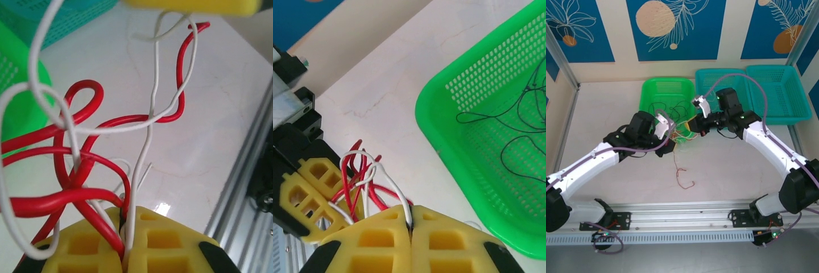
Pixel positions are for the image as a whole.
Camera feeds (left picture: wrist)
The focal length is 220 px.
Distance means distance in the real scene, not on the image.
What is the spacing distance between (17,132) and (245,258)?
1.165 feet

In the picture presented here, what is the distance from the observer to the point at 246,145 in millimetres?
424

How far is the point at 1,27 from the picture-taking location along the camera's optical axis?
195 mm

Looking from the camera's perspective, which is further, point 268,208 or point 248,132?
point 248,132

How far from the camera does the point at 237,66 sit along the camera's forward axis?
19.63 inches

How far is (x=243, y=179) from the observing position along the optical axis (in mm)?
391

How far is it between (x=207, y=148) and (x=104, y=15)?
28.9 centimetres

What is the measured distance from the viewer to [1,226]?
0.736ft

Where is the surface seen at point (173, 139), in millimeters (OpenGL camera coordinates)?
(58, -5, -358)

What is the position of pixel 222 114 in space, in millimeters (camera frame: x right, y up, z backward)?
(158, 41, -424)

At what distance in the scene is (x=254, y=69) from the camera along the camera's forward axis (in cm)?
52.1

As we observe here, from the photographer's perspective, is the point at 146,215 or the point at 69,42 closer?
the point at 146,215

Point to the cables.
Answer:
[76, 170]

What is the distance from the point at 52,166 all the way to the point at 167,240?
225 mm

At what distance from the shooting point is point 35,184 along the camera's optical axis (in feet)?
0.826

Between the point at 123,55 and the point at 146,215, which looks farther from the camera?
the point at 123,55

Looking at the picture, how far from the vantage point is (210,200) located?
0.348 m

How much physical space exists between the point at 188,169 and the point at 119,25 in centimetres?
27.5
